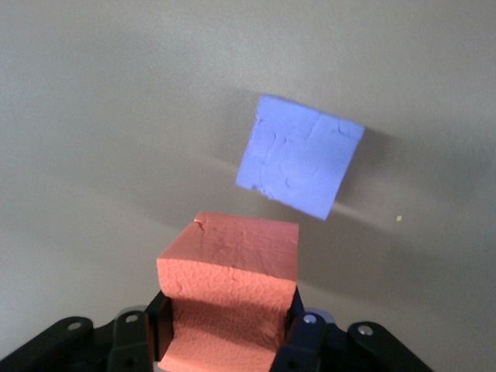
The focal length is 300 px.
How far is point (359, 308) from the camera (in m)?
0.253
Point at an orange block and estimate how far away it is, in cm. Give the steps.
Position in the image: (228, 271)
Endpoints: (163, 292), (294, 292)
Span in pixels = 294 - 163 = 131 px
Actual span ~ 5.9 cm
Depth = focal length * actual span / span in pixels = 300 * 5.9 / 131 = 13.5 cm
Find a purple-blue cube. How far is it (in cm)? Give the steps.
Position in the image: (300, 150)
Endpoints: (250, 137), (344, 173)
Span in pixels = sqrt((344 - 250)**2 + (173 - 137)**2) = 101 px
Actual span ~ 5.9 cm
Depth = focal length * actual span / span in pixels = 300 * 5.9 / 101 = 17.5 cm
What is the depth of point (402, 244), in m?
0.230
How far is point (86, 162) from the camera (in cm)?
29.6
